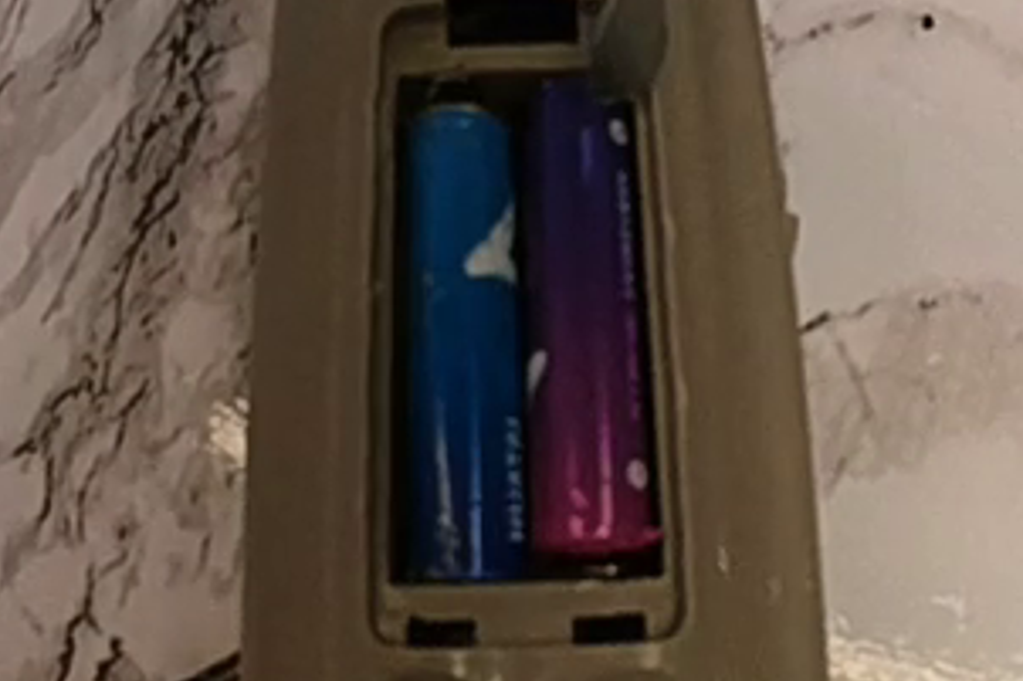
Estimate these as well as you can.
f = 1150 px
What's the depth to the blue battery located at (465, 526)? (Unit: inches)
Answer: 3.4 in
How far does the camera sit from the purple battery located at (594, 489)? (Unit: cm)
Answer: 8.7 cm
